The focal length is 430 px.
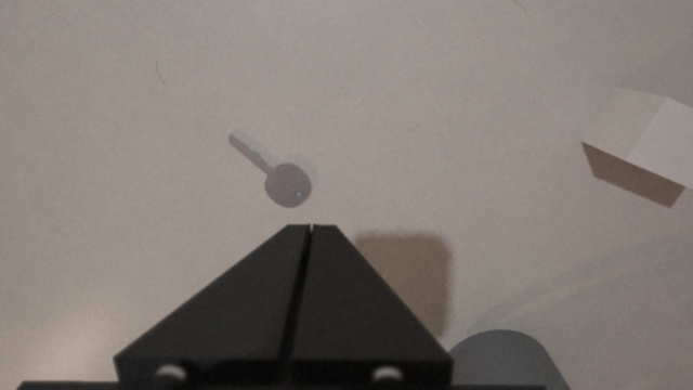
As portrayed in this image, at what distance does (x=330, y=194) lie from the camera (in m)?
0.268

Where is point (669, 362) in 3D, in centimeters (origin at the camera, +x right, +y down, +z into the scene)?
(23.7, 12.3, 31.5)

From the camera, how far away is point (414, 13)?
23.2 cm

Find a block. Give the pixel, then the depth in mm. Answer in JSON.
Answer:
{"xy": [645, 133], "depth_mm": 211}

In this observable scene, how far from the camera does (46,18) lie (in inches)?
9.11

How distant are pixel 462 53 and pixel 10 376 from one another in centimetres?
38.6

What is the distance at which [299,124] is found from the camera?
0.252 meters

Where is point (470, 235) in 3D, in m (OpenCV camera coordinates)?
(0.080, 0.026, 0.278)

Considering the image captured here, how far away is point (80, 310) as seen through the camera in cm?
29.6

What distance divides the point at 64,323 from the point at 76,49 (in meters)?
0.188

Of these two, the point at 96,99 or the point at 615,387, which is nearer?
the point at 96,99

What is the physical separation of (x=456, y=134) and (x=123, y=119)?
0.196 m

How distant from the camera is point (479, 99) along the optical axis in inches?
9.75

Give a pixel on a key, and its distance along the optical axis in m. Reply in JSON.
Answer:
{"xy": [278, 177], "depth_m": 0.260}

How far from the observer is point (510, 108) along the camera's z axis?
0.819ft

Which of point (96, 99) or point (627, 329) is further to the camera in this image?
point (627, 329)

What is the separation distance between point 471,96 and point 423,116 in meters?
0.029

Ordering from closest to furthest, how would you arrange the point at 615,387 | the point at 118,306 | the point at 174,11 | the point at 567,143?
1. the point at 174,11
2. the point at 567,143
3. the point at 118,306
4. the point at 615,387

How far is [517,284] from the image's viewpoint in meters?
0.291
